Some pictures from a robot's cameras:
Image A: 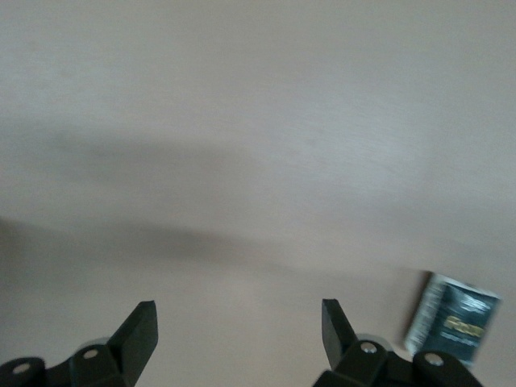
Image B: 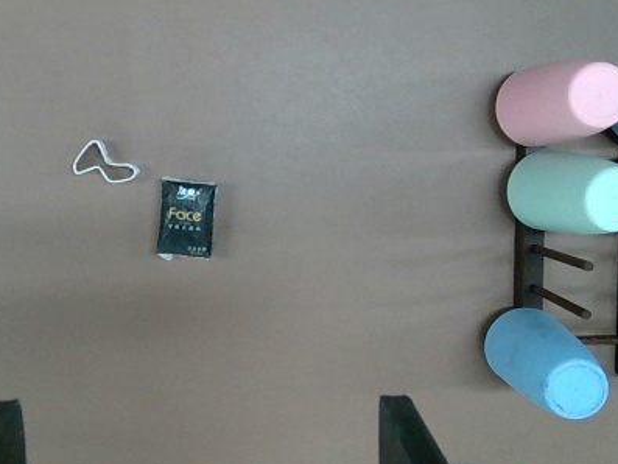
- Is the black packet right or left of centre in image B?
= left
